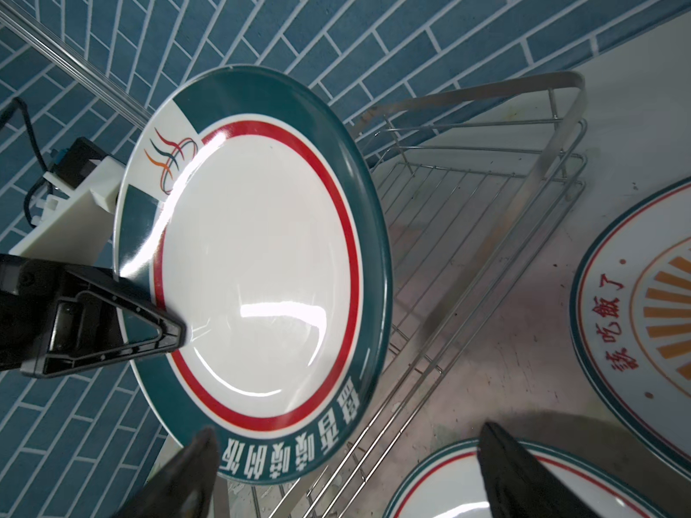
Query: How far forward is the teal-rimmed plate @ column 440, row 492, measured from the fingertips along where the gripper points? (Unit: centimeters) No need to be exact. Tell me briefly.
Result: Around 6 centimeters forward.
Query: To get the tool pointing straight at the teal-rimmed plate @ column 440, row 492, which way do I go and by how much? (Unit: centimeters) No need to be exact. Answer in a sentence.
Result: Move 7 centimeters right and 14 centimeters down to align with the teal-rimmed plate @ column 440, row 492.
